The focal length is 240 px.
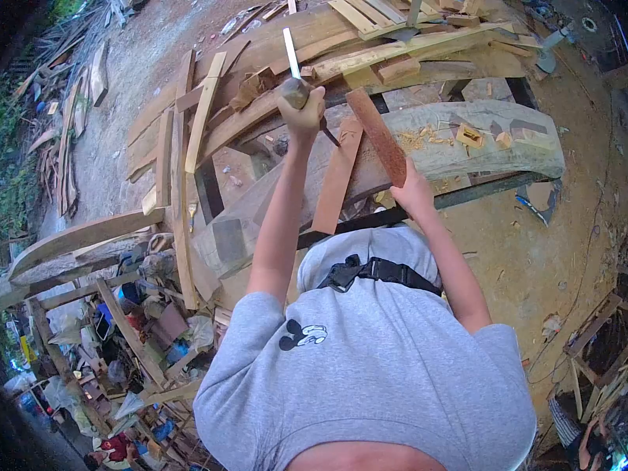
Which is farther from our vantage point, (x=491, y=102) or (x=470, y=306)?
(x=491, y=102)

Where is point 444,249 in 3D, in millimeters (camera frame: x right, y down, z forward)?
(208, 22, 345)

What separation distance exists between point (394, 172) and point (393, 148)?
1.86 inches

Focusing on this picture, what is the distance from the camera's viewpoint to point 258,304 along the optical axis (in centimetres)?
28.5

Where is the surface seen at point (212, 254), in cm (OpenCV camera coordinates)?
(-26.9, 4.8, 59.5)

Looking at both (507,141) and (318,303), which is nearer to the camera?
(318,303)

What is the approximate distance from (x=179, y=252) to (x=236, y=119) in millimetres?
414

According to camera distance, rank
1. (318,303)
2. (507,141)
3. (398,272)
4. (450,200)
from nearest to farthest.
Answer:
(318,303)
(398,272)
(507,141)
(450,200)

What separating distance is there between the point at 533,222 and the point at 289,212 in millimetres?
1556

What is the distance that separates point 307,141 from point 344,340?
264 mm

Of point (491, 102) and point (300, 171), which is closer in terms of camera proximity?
point (300, 171)

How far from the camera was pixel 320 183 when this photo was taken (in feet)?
1.673

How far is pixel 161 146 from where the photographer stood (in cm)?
64.4

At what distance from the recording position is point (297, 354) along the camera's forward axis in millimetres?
213

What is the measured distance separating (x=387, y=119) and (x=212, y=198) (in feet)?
1.773

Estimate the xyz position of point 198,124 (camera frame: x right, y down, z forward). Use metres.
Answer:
(-0.331, -0.316, 0.580)

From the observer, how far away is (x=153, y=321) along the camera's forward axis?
1358mm

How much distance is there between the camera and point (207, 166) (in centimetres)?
68.4

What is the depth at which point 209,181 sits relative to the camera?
687 mm

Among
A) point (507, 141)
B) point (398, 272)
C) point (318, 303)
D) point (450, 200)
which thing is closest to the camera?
point (318, 303)

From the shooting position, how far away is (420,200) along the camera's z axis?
39.1 cm

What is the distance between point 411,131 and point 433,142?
55 millimetres

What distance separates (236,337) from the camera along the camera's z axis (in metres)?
0.240
